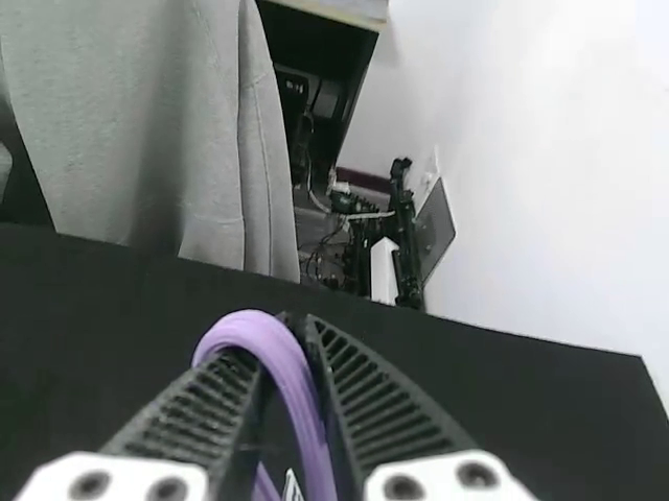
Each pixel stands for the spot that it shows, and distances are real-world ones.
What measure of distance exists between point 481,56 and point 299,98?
687 mm

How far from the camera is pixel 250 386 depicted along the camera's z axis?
10.5cm

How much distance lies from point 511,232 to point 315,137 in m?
1.092

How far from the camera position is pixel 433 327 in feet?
1.782

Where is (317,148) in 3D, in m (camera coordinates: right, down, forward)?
(-0.046, -0.394, 1.914)

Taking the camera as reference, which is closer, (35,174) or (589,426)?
(589,426)

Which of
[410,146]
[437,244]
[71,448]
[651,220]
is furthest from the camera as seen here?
[410,146]

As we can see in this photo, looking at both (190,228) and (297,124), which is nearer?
(190,228)

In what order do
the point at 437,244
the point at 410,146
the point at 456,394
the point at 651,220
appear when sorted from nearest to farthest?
the point at 456,394
the point at 651,220
the point at 437,244
the point at 410,146

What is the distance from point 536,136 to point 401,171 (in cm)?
80.8

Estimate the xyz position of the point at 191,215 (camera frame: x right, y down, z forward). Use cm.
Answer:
(-20.6, -4.5, 71.1)

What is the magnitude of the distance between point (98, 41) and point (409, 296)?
3.239ft

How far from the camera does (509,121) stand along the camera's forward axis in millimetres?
1049

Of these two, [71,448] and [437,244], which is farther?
[437,244]

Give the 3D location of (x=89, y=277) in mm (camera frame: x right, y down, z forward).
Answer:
(-245, 32, 486)

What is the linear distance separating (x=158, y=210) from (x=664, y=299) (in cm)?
69.2

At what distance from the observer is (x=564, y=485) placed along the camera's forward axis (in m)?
0.443

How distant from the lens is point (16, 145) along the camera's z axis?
0.604 meters

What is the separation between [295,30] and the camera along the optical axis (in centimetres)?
157.7

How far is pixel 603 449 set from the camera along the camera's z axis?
482 mm

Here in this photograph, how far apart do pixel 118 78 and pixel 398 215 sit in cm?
113.8

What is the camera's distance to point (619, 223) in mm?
679

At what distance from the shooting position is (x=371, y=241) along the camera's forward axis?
1.576 m
